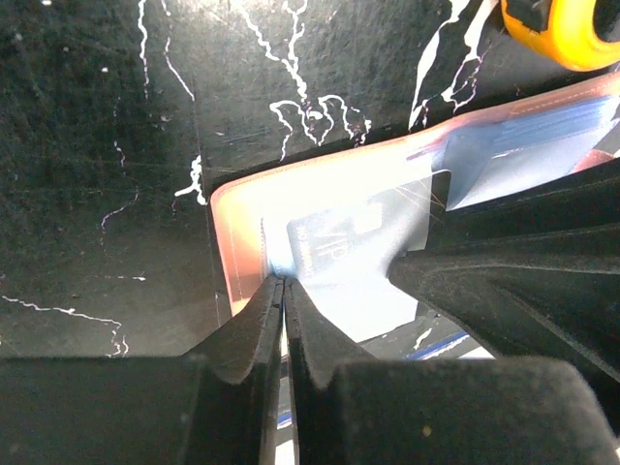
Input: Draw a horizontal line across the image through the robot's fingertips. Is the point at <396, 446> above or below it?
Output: below
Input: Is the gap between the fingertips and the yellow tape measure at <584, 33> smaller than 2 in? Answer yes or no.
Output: no
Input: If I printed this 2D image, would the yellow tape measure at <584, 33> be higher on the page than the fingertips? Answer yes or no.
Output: yes
